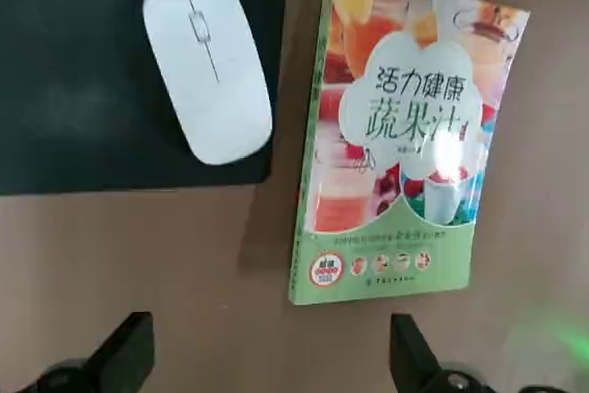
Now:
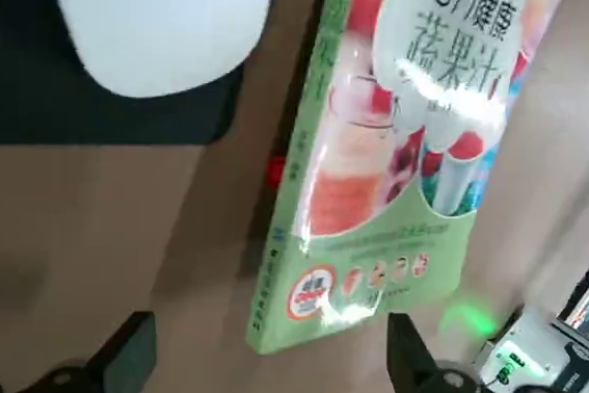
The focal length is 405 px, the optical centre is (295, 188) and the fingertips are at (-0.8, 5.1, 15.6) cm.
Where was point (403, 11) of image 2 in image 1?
[358, 102]
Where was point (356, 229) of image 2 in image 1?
[353, 230]
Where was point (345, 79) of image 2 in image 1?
[324, 144]
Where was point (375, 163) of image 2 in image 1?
[359, 189]
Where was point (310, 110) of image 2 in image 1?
[307, 162]
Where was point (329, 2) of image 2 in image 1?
[311, 106]
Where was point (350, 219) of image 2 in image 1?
[347, 224]
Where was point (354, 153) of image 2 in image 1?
[340, 183]
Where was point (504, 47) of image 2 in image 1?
[462, 104]
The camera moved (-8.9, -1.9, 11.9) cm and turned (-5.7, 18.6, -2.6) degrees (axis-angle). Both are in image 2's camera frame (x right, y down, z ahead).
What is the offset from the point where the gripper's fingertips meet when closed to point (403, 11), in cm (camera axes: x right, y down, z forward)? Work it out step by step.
Same point in image 1: (358, 102)
Lens distortion: small
Without the rotation = (358, 102) rotated by (5.7, -18.6, 2.6) degrees = (230, 58)
Parallax in x = 230 - 403 = -173 px
Pixels from centre = 230 - 295 = -65 px
Depth = (focal length * move right - pixels from centre * move ahead) / parallax = (405 * (-8.9) - (-65) * 11.9) / (-173) = (-3604.5 - (-773.5)) / (-173) = -2831 / (-173) = 16.4 cm
Right of the camera = (x - centre x) * depth / focal length = (403 - 295) * 16.4 / 405 = 4.4 cm
Down from the camera = (y - centre y) * depth / focal length = (11 - 188) * 16.4 / 405 = -7.2 cm
Offset = (right, down, depth) - fingertips = (4.4, -7.2, 16.4) - (-0.8, 5.1, 15.6) = (5.2, -12.3, 0.8) cm
Between the fingers? no
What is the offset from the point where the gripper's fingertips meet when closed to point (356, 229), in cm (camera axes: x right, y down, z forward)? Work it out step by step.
Same point in image 1: (353, 230)
Lens distortion: small
Without the rotation = (353, 230) rotated by (5.7, -18.6, 2.6) degrees = (219, 189)
Parallax in x = 219 - 356 = -137 px
Pixels from centre = 219 - 295 = -76 px
Depth = (focal length * move right - pixels from centre * move ahead) / parallax = (405 * (-8.9) - (-76) * 11.9) / (-137) = (-3604.5 - (-904.4)) / (-137) = -2700.1 / (-137) = 19.7 cm
Right of the camera = (x - centre x) * depth / focal length = (356 - 295) * 19.7 / 405 = 3.0 cm
Down from the camera = (y - centre y) * depth / focal length = (229 - 188) * 19.7 / 405 = 2.0 cm
Offset = (right, down, depth) - fingertips = (3.0, 2.0, 19.7) - (-0.8, 5.1, 15.6) = (3.8, -3.1, 4.1) cm
Between the fingers? no
